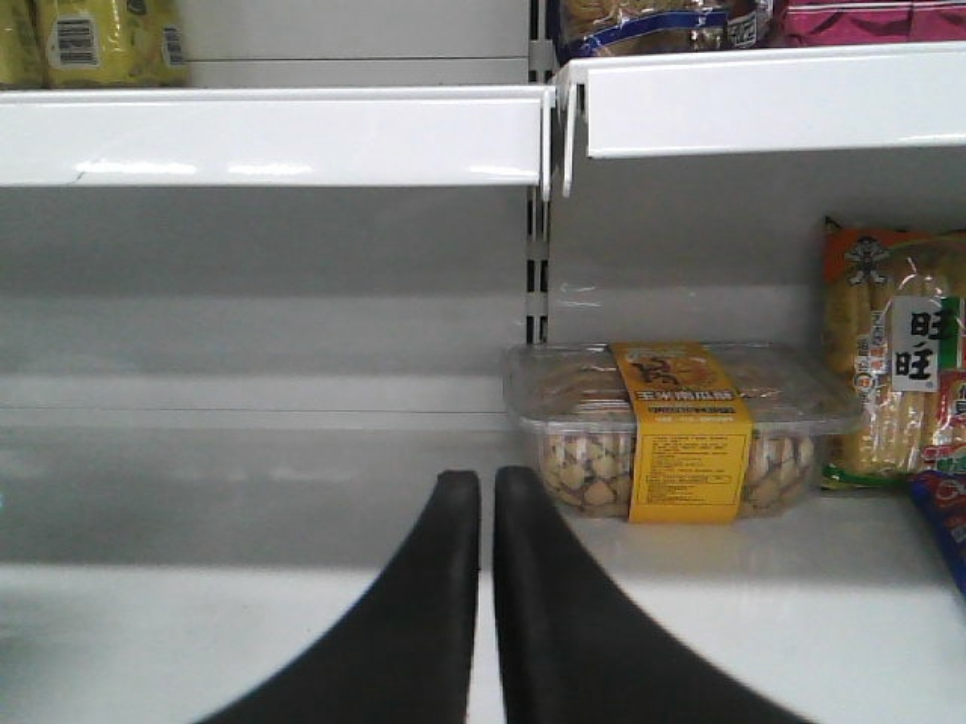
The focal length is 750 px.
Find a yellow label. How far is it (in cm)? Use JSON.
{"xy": [678, 430], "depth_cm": 48.2}
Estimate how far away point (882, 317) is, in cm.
55.2
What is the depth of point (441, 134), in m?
0.248
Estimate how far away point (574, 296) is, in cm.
62.4
